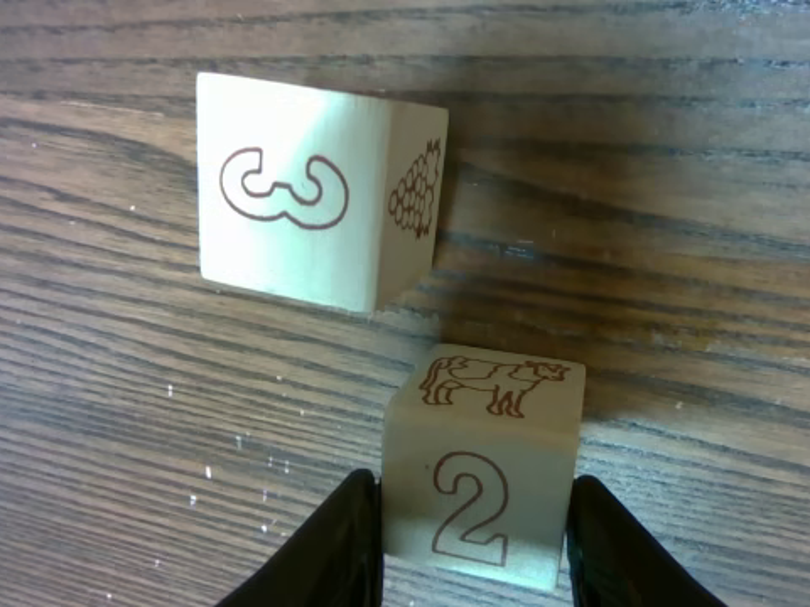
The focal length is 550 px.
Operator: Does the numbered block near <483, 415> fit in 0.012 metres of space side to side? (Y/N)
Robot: N
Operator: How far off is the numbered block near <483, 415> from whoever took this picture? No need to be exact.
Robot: approximately 9 centimetres
